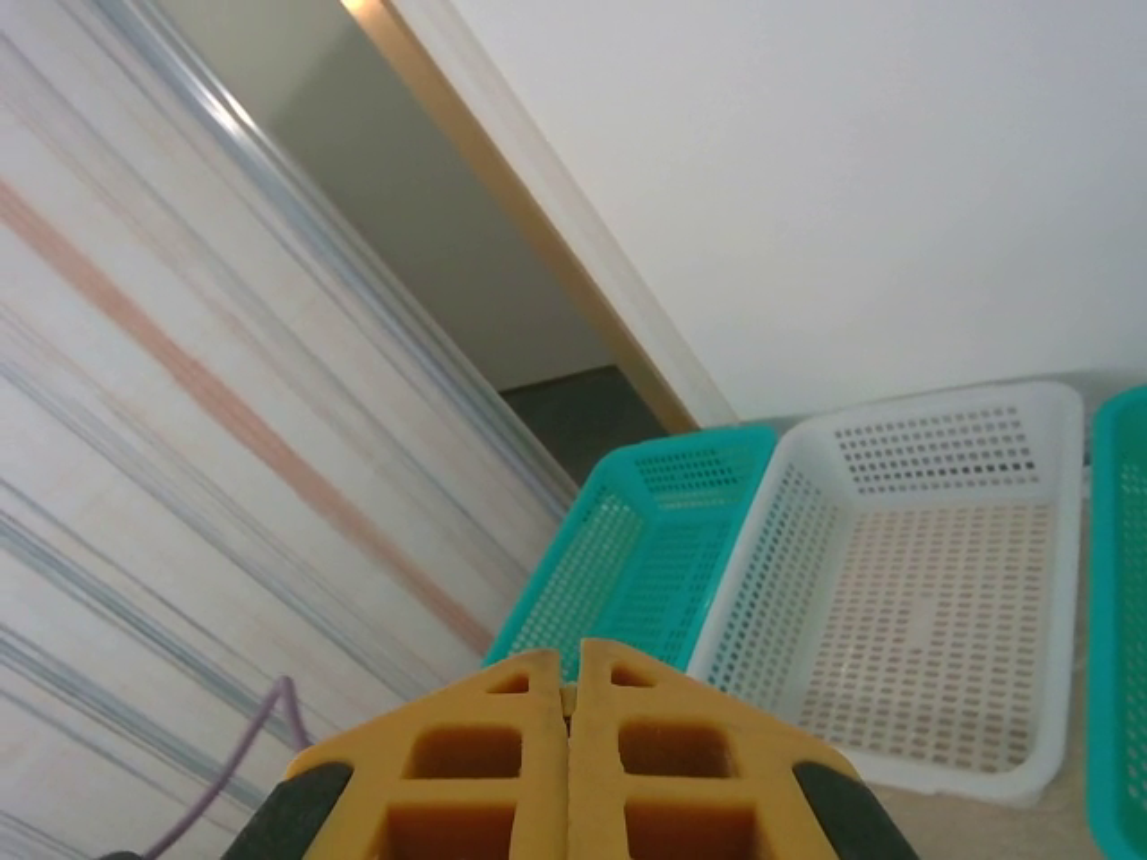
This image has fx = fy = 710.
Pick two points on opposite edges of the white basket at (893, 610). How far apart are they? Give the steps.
True size: about 26.4 cm
Edges: (727, 570), (1073, 597)
Size in pixels = sqrt((1073 - 727)^2 + (597 - 570)^2) = 347 px
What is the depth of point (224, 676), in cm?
76.7
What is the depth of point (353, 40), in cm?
253.7
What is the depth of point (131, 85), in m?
0.759
